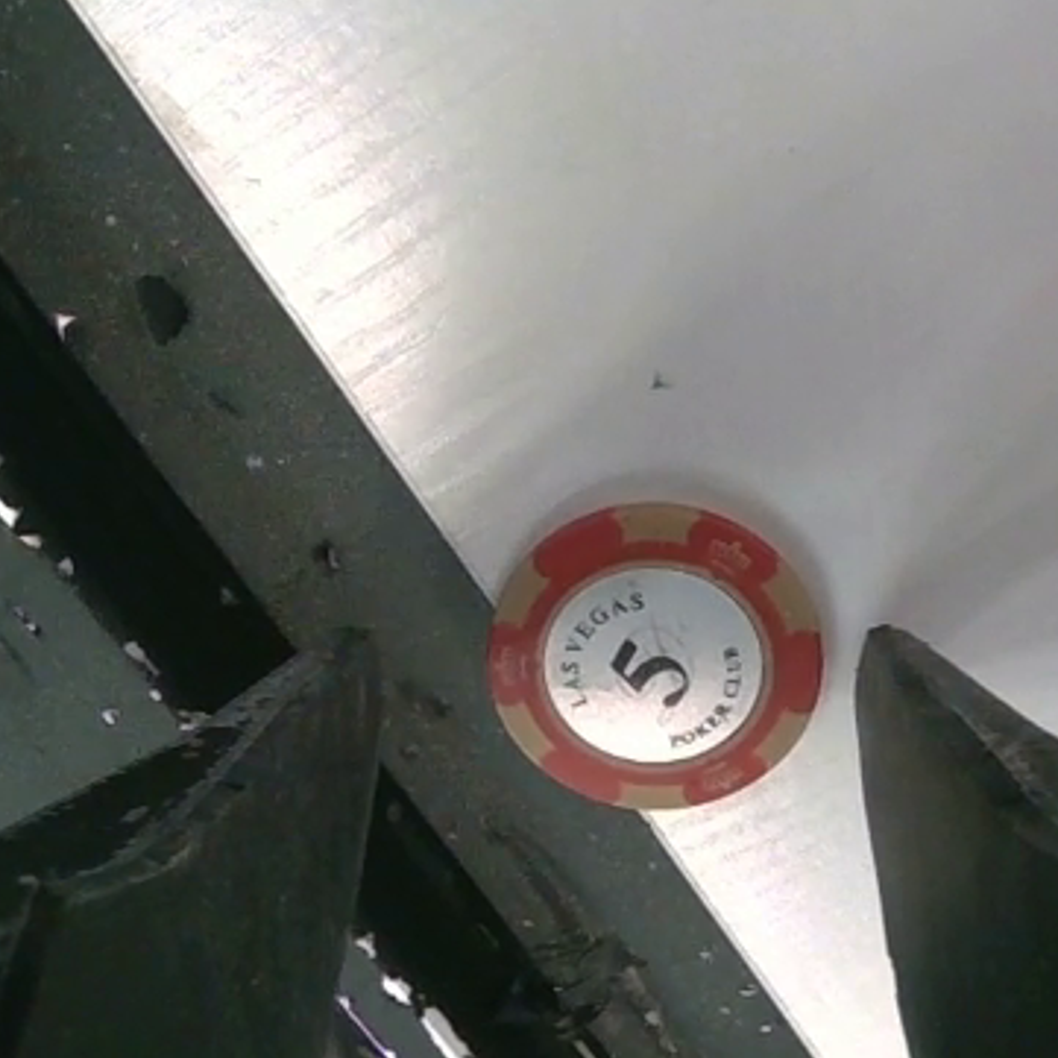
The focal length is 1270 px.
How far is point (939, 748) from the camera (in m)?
0.110
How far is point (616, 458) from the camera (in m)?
0.145
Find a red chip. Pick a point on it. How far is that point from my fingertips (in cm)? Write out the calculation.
Where the fingertips would meet: pixel (618, 651), depth: about 14.9 cm
Red chip: pixel (660, 666), depth: about 15.3 cm
Forward = object depth - fingertip depth = 15.3 - 14.9 = 0.4 cm
Right of the fingertips: about 0.5 cm
Down from the fingertips: about 0.2 cm
Total distance = sqrt(forward^2 + right^2 + down^2) = sqrt(0.4^2 + 0.5^2 + 0.2^2) = 0.7 cm
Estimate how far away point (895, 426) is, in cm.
14.2
